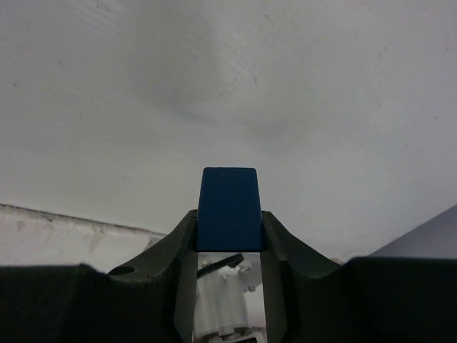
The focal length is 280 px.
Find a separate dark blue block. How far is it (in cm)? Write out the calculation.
Pixel: (229, 217)
Opposite edges: (198, 210), (260, 210)
Size in pixels = 260 - 198 = 62 px
Physical size: about 2.8 cm
Distance from the camera = focal length * physical size / size in pixels = 280 * 2.8 / 62 = 12.6 cm
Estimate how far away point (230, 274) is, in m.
0.310
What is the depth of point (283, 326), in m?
0.081
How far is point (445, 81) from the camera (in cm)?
19.9
